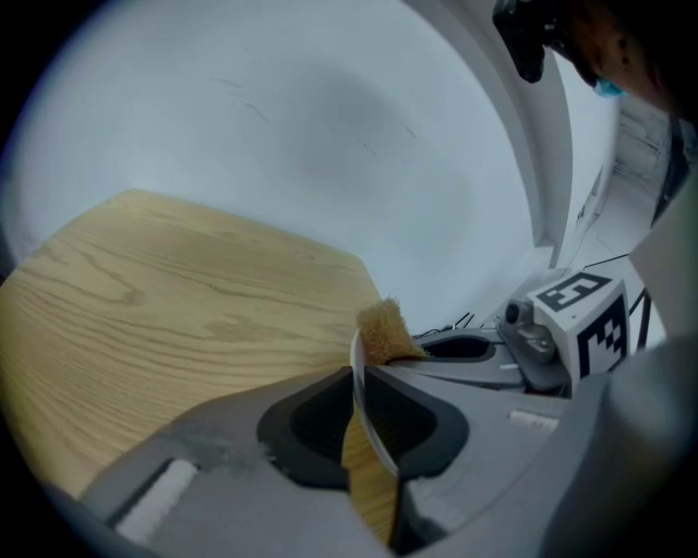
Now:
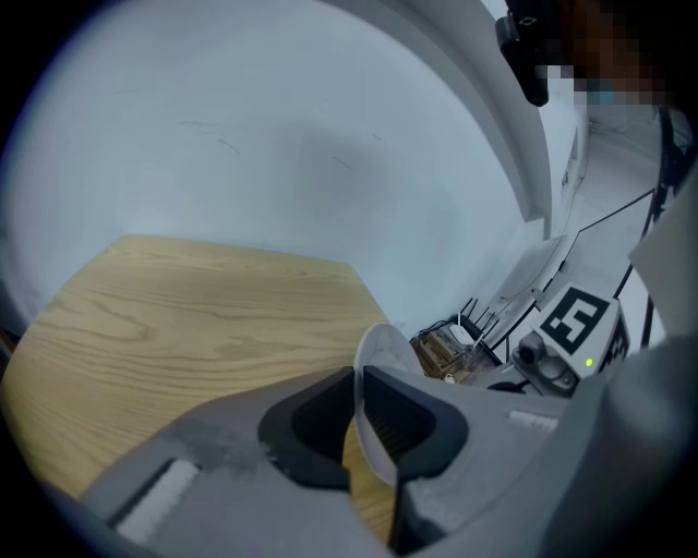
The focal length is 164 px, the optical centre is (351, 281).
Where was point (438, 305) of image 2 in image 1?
[437, 313]
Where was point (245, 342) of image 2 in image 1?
[241, 323]
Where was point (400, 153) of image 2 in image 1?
[431, 152]
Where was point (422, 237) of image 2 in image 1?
[435, 242]
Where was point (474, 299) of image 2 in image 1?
[471, 314]
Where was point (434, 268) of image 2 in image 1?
[440, 276]
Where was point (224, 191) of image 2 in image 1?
[241, 157]
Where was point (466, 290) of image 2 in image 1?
[465, 303]
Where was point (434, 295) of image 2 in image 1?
[434, 303]
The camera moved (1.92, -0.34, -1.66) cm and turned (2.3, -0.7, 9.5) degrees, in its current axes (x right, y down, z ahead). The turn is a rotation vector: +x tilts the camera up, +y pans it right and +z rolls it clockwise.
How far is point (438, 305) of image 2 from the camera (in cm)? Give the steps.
Match in image 1: (437, 313)
Lens distortion: small
Without the rotation = (437, 313) rotated by (-2.3, 0.7, -9.5) degrees = (445, 305)
Disparity in x = 445 - 438 = 7 px, too small to triangulate
Estimated depth ≈ 85.3 cm
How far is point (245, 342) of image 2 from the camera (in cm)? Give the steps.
Match in image 1: (241, 323)
Lens distortion: too large to triangulate
Estimated depth ≈ 16.4 cm
